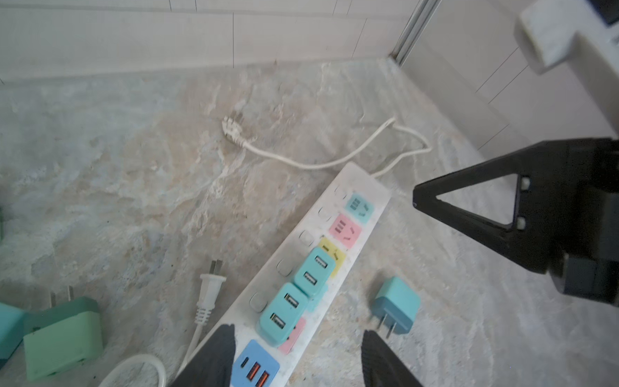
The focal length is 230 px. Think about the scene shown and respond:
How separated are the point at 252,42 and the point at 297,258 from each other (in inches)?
15.37

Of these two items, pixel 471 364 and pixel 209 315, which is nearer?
pixel 209 315

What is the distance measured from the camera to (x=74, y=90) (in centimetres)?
31.4

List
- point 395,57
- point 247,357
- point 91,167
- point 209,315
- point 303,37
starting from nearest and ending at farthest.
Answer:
point 247,357 → point 209,315 → point 91,167 → point 303,37 → point 395,57

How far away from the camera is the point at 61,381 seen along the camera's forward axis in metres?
0.176

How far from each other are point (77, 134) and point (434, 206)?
15.94 inches

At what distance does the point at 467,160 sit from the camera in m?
0.497

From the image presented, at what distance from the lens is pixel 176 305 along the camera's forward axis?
22.4cm

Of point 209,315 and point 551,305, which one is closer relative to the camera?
point 209,315

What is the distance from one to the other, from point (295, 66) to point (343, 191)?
316 mm

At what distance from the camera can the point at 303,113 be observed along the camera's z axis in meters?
0.425

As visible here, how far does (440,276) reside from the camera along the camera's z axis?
335 mm

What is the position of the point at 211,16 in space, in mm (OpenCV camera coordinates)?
(-160, -269, 378)

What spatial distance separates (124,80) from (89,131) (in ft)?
0.343

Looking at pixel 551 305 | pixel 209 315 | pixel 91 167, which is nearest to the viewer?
pixel 209 315

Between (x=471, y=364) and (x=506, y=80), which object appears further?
(x=506, y=80)

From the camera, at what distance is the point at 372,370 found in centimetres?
8.1

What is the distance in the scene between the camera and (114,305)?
8.26 inches

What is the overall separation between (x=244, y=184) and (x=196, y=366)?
0.263m

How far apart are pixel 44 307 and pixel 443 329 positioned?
42.0 cm

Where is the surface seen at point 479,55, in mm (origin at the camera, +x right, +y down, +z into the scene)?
(367, -279, 527)

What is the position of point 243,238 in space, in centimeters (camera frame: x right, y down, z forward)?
(-8.0, 5.1, 27.8)

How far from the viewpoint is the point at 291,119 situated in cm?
40.8
